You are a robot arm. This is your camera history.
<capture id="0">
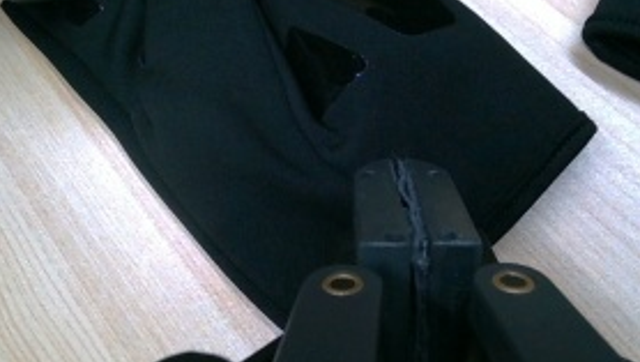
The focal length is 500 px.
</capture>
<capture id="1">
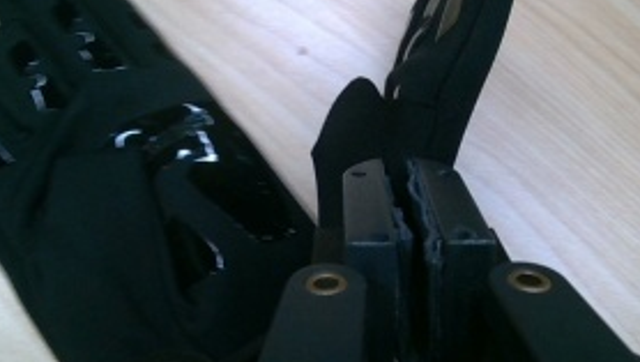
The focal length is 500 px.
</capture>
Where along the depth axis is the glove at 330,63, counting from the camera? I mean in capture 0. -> 13.5 cm
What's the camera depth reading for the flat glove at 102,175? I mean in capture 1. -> 19.2 cm
